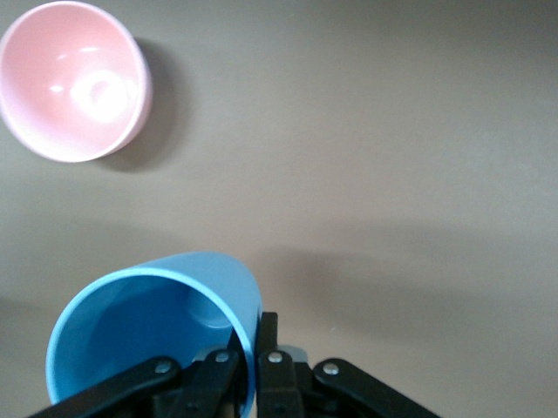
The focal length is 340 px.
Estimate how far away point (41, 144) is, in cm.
30.7
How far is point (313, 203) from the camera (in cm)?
34.8
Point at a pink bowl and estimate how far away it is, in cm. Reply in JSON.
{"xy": [76, 80], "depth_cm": 33.3}
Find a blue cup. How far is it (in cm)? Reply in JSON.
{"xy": [175, 306], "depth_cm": 21.3}
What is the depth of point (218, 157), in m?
0.348
